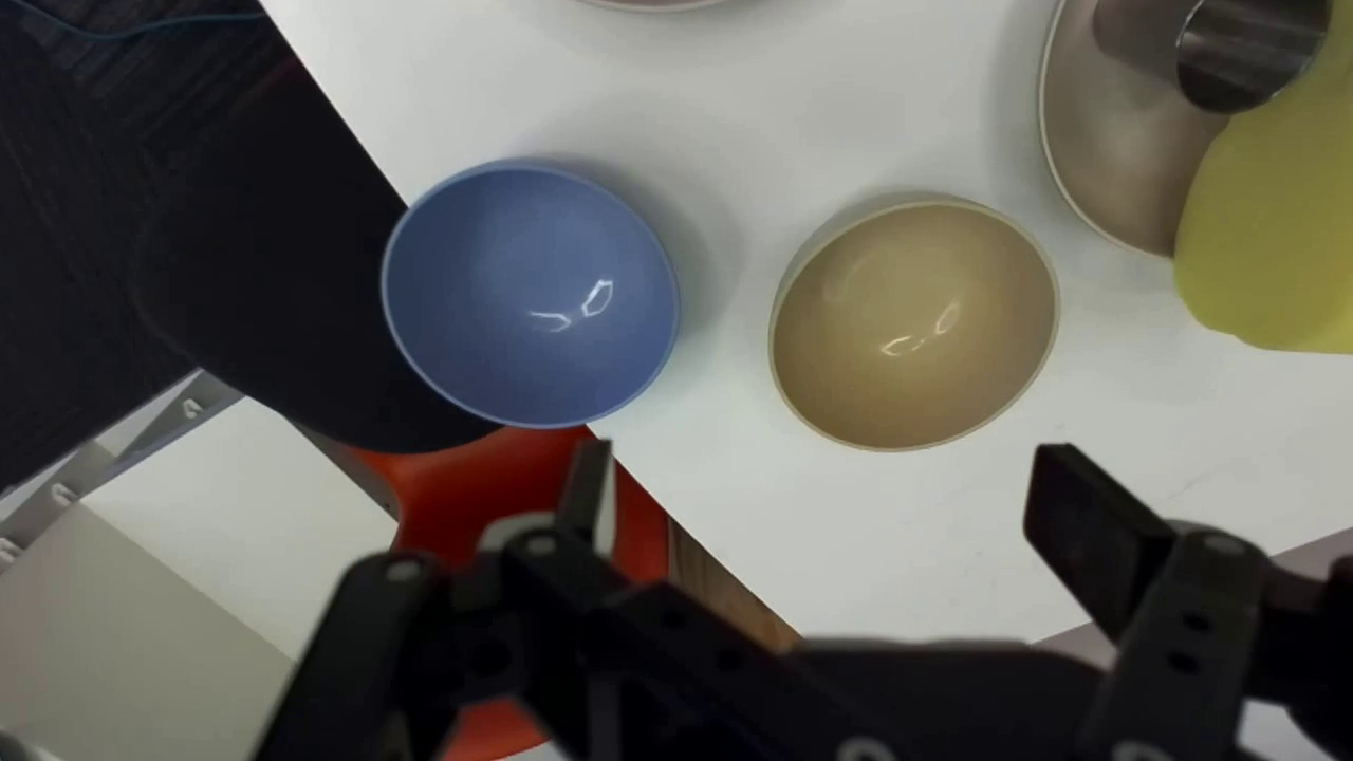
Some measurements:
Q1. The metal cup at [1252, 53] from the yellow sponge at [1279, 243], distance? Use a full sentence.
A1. As the crow flies, the metal cup to the yellow sponge is 7.9cm.

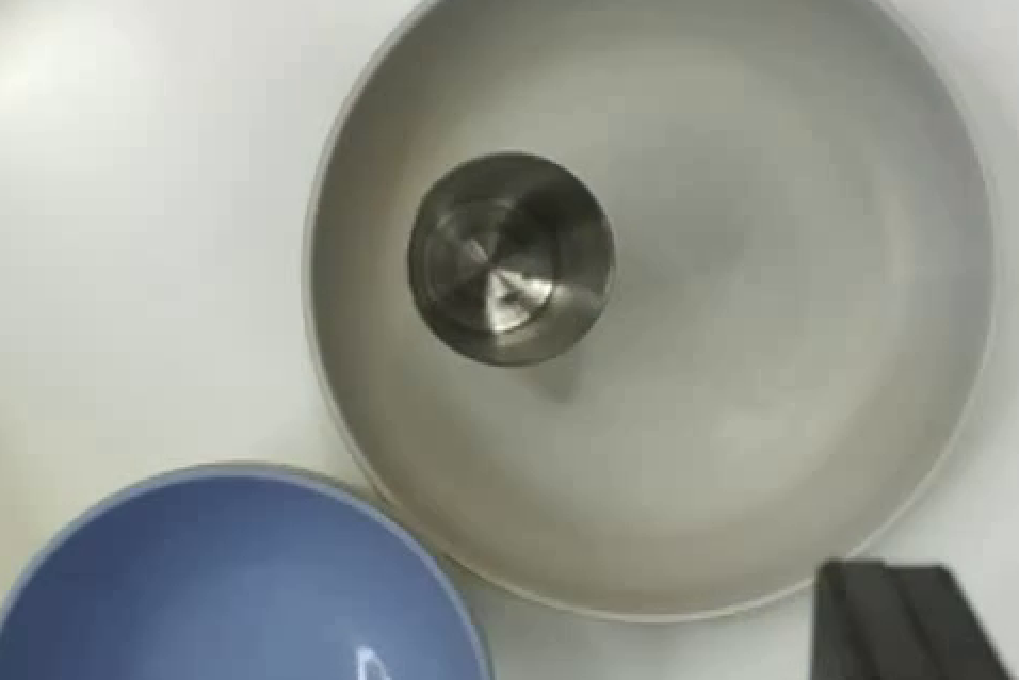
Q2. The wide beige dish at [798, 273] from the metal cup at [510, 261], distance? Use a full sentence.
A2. As the crow flies, the wide beige dish to the metal cup is 13.0cm.

